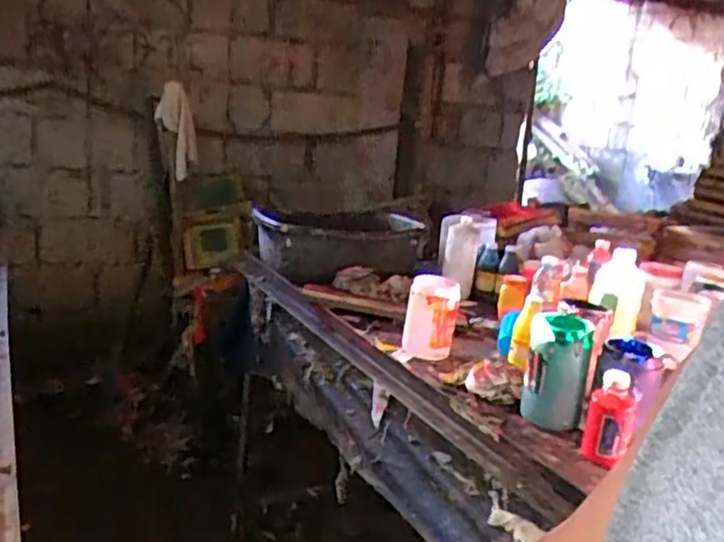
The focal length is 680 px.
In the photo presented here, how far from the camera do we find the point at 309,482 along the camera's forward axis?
212.7 centimetres

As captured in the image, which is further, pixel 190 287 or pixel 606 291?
pixel 190 287

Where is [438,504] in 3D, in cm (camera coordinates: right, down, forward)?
(12.3, 37.4, 108.1)

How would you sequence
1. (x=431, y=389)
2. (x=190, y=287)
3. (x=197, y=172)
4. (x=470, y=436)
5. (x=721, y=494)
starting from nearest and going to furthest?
1. (x=721, y=494)
2. (x=470, y=436)
3. (x=431, y=389)
4. (x=190, y=287)
5. (x=197, y=172)

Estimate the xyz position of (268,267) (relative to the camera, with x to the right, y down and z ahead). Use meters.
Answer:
(-0.239, -0.008, 1.720)

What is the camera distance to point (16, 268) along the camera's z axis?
263.8 centimetres

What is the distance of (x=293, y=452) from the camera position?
2090mm

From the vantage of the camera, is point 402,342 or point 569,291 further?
point 569,291

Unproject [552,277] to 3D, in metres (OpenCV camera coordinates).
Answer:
(0.409, 0.014, 1.454)

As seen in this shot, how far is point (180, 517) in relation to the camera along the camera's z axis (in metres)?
2.040

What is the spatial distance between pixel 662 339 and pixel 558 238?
475 mm

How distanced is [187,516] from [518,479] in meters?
1.452

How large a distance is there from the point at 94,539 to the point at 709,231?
6.676 feet

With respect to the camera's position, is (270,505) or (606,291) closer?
(606,291)

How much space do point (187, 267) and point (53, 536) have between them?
3.260 feet

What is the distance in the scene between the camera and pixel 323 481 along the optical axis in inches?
83.94

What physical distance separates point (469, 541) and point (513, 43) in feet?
6.998

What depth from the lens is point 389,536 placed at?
2045mm

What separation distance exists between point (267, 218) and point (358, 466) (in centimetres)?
73.4

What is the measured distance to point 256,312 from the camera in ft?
5.774

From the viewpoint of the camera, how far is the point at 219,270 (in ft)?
8.367

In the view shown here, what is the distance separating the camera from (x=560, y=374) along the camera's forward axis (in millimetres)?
1021

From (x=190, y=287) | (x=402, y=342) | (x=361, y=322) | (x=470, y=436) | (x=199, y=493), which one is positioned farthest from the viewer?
(x=190, y=287)
